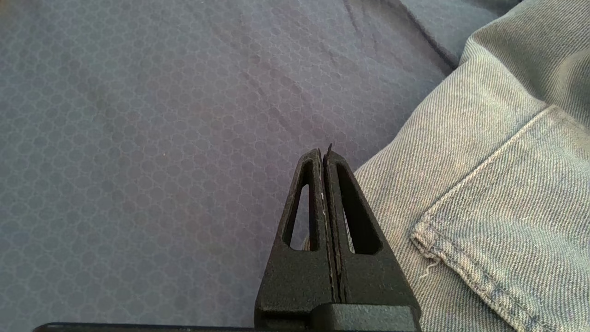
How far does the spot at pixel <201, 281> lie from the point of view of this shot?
140 mm
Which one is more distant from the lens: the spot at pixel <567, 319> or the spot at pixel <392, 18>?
the spot at pixel <392, 18>
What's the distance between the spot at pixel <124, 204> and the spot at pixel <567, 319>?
185 mm
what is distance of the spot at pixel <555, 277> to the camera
109 mm
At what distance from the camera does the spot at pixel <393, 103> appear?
171 mm
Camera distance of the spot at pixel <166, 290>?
138 mm
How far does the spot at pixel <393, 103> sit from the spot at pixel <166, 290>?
152 mm
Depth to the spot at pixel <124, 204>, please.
146 mm
